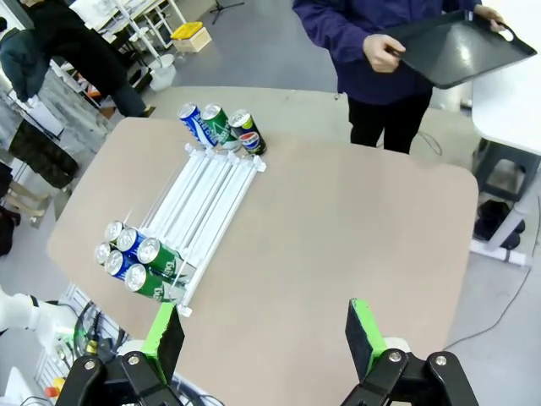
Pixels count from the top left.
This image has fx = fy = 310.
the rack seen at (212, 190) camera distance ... 72.5 cm
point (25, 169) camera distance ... 330.3 cm
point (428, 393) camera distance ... 8.1 cm
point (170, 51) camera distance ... 313.1 cm
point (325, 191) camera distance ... 62.9 cm
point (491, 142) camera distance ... 108.4 cm
